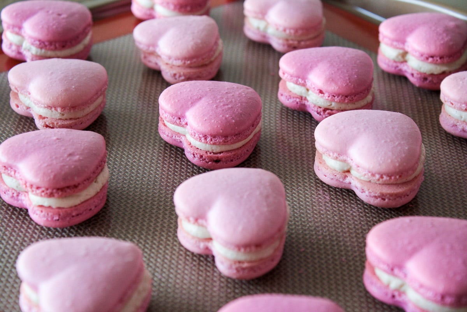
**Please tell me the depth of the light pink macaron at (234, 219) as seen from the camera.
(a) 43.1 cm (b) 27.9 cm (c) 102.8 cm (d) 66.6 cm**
(b) 27.9 cm

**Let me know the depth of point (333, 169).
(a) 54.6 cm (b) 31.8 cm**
(b) 31.8 cm

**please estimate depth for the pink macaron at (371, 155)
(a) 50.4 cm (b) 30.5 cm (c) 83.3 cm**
(b) 30.5 cm

